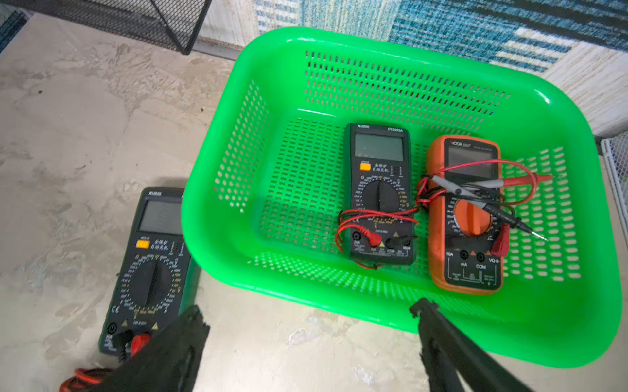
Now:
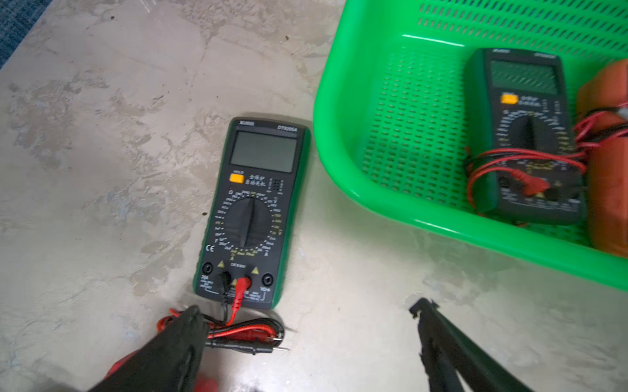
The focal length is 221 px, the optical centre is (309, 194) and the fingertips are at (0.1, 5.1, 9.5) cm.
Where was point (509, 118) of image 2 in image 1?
[365, 182]
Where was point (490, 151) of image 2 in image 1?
[348, 210]
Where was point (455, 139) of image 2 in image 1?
[335, 195]
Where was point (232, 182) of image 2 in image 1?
[139, 248]
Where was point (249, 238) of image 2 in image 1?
[151, 297]
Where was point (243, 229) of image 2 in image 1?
[146, 289]
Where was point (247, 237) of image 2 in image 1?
[150, 297]
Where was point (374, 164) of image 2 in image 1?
[269, 220]
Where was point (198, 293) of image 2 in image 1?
[103, 352]
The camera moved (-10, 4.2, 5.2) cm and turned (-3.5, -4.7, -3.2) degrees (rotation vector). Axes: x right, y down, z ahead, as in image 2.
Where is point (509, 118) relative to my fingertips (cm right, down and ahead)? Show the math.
Same point in image 1: (365, 182)
Lens distortion: small
Without the rotation = (365, 182) rotated by (3.5, 4.7, 3.2) degrees = (386, 172)
Disparity in x = 386 - 509 = -123 px
Pixels from centre = 386 - 309 = 77 px
Depth = (focal length * move right - pixels from centre * move ahead) / disparity = (221 * (-10) - 77 * 5.2) / (-123) = (-2210 - 400.4) / (-123) = -2610.4 / (-123) = 21.2 cm
Right of the camera ~ 19.3 cm
Down from the camera ~ -6.9 cm
From the fingertips = (right, down, depth) - fingertips = (19.3, -6.9, 21.2) - (0.1, 5.1, 9.5) = (19.2, -12.0, 11.7) cm
Between the fingers? no
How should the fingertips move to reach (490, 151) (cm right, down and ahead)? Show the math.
Same point in image 1: (348, 210)
Lens distortion: small
Without the rotation = (348, 210) rotated by (3.5, 4.7, 3.2) degrees = (366, 199)
Disparity in x = 366 - 490 = -124 px
Pixels from centre = 366 - 309 = 57 px
Depth = (focal length * move right - pixels from centre * move ahead) / disparity = (221 * (-10) - 57 * 5.2) / (-124) = (-2210 - 296.4) / (-124) = -2506.4 / (-124) = 20.2 cm
Right of the camera ~ 16.6 cm
Down from the camera ~ -3.7 cm
From the fingertips = (right, down, depth) - fingertips = (16.6, -3.7, 20.2) - (0.1, 5.1, 9.5) = (16.5, -8.8, 10.7) cm
Between the fingers? no
